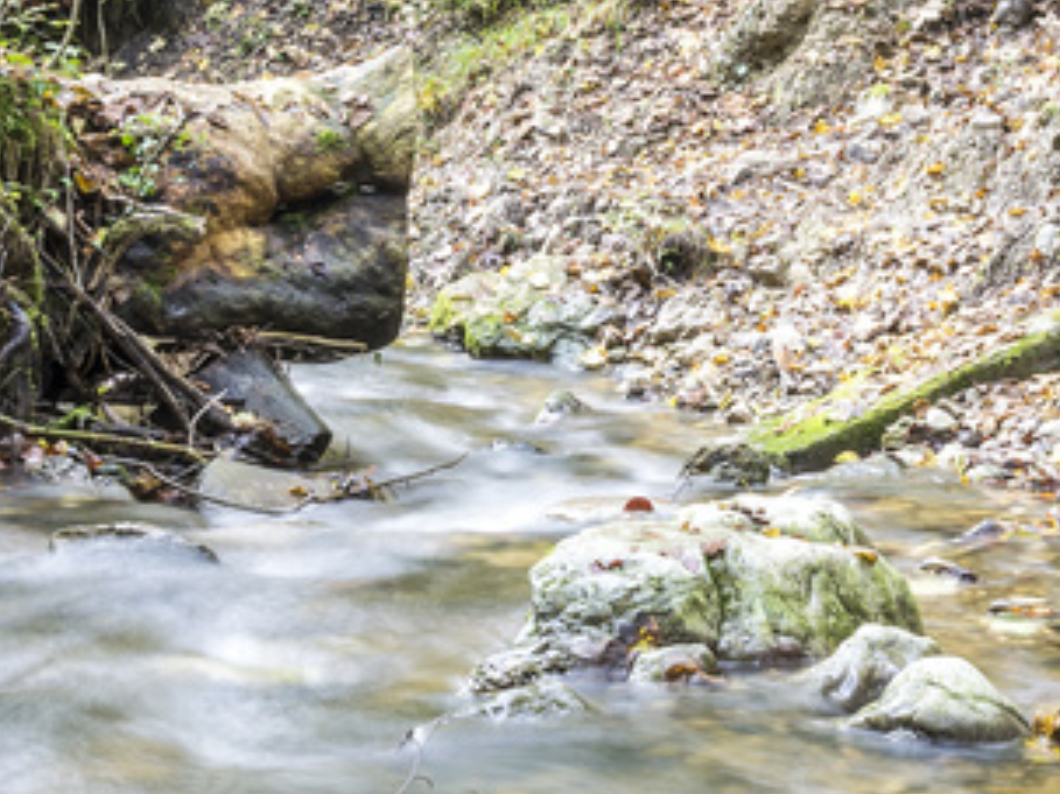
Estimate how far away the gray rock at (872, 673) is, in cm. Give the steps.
Opposite edges: (825, 700), (907, 630)
True span ~ 32.9 cm
Span in pixels = sqrt((907 - 825)**2 + (700 - 630)**2) = 108 px
Focal length ~ 2030 px
Distance = focal length * true span / span in pixels = 2030 * 32.9 / 108 = 618.4 cm
